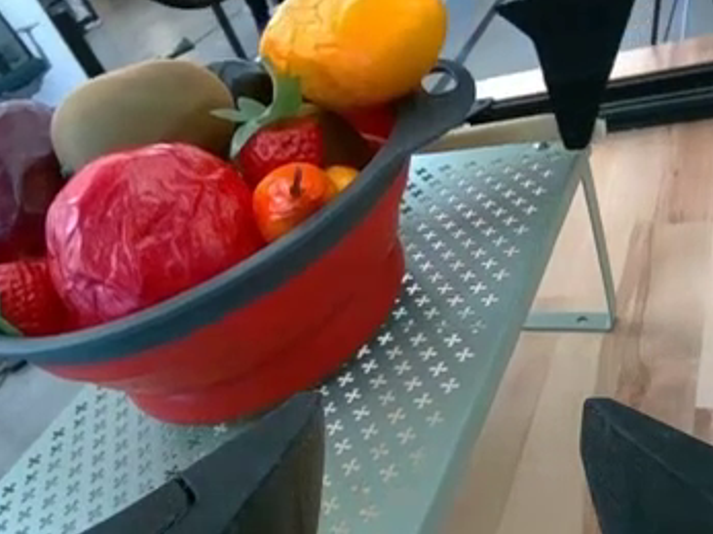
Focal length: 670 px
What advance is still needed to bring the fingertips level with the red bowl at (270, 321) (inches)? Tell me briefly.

Estimated 4.4 in.

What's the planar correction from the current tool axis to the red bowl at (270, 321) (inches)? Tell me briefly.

Move the gripper 2.1 in left and 1.0 in down.

